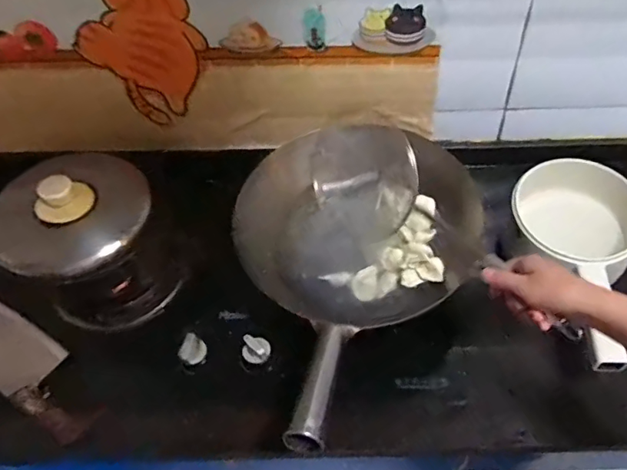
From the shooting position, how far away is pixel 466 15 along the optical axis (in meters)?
0.76

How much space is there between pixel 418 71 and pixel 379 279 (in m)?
0.35

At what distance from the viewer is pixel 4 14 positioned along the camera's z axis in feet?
2.64

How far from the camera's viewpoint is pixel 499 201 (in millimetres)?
1001

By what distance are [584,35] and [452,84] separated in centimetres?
24.3

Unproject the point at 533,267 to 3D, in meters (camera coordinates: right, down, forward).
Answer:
(0.233, 0.034, 0.521)

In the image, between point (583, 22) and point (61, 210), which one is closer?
point (61, 210)

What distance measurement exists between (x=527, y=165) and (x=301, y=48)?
0.48 metres

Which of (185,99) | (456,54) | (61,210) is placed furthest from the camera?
(185,99)

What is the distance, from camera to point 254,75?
0.86 metres

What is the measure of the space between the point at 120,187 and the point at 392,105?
453 millimetres

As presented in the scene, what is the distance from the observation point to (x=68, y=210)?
0.73m

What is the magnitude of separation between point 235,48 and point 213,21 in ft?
0.16

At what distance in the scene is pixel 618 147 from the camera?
92.6cm

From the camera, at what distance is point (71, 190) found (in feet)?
2.40

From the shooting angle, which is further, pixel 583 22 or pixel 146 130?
pixel 146 130

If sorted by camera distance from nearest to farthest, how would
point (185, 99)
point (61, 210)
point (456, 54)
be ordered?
point (61, 210) → point (456, 54) → point (185, 99)

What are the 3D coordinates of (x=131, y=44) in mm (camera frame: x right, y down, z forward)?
(-275, -291, 840)

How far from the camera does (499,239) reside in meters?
0.89

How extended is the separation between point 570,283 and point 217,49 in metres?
0.63

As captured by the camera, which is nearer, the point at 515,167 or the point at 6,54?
the point at 6,54

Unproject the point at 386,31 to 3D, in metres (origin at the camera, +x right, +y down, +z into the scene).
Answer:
(0.113, -0.307, 0.783)

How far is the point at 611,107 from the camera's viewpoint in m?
0.93
